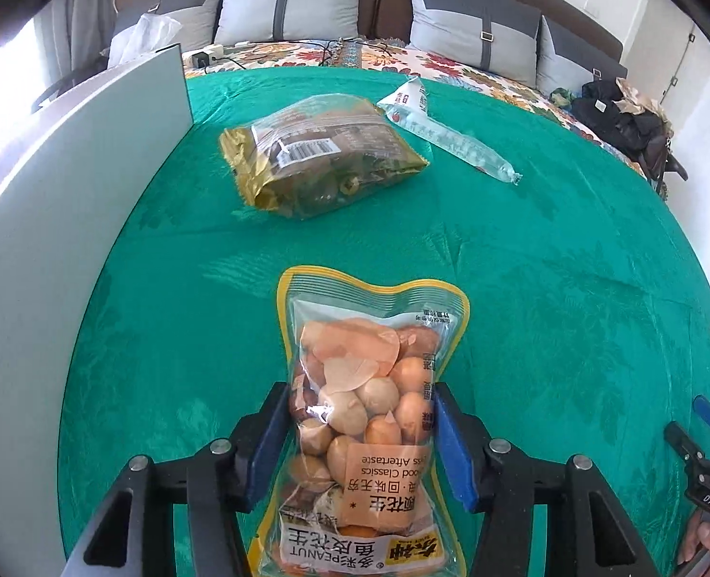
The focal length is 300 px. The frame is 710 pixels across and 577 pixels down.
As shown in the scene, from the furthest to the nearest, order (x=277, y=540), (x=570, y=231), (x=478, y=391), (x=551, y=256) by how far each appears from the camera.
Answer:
(x=570, y=231) > (x=551, y=256) > (x=478, y=391) > (x=277, y=540)

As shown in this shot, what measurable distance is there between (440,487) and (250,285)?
0.441ft

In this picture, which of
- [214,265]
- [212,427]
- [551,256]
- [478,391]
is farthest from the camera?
[551,256]

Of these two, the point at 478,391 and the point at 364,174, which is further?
the point at 364,174

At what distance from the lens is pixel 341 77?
0.34 m

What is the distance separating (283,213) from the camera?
0.16m

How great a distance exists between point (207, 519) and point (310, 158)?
0.495 feet

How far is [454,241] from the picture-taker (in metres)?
0.18

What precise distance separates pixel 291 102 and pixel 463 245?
24.6 centimetres

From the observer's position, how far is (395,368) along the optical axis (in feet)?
0.33

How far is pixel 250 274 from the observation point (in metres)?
0.15

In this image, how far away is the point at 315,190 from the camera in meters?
0.16

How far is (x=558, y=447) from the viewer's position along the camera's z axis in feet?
0.37

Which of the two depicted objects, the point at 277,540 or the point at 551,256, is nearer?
the point at 277,540

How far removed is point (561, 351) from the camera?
145 millimetres

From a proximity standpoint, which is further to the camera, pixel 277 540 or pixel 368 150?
pixel 368 150

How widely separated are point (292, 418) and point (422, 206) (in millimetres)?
158

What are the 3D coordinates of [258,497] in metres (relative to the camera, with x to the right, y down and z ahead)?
(-0.027, 0.056, 0.062)

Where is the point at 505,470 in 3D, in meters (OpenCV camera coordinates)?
(0.040, 0.047, 0.059)

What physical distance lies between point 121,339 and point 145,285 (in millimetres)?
35

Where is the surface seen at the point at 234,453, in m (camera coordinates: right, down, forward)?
(-0.034, 0.045, 0.067)

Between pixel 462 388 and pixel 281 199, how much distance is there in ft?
0.44

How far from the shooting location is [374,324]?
11.2 centimetres
